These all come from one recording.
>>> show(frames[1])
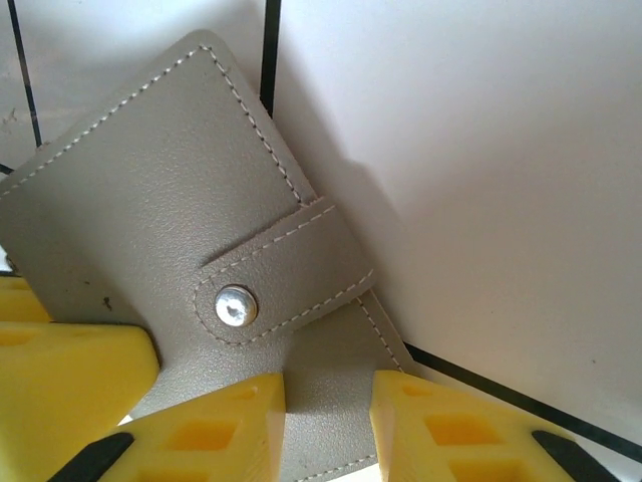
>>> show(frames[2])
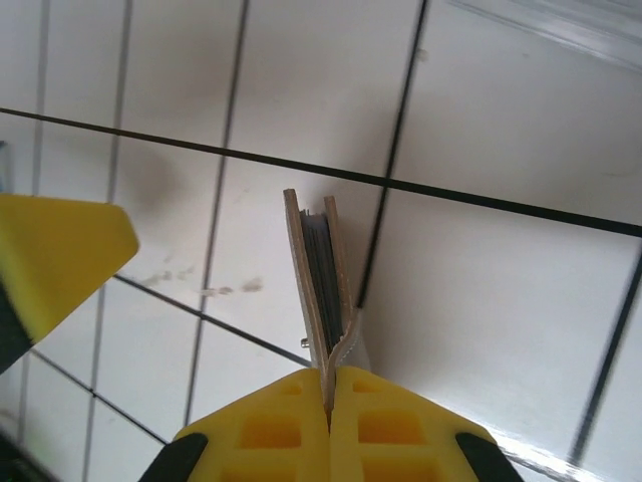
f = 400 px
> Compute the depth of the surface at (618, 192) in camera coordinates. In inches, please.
The camera is 5.5 inches from the surface at (618, 192).
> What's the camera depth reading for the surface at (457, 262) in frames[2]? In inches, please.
6.7 inches from the camera.
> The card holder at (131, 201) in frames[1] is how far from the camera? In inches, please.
About 3.6 inches.
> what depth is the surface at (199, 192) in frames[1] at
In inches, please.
3.4 inches from the camera.
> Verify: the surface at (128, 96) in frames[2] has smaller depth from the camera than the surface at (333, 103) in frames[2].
no
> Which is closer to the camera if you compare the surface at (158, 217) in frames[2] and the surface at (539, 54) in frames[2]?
The surface at (539, 54) in frames[2] is in front.
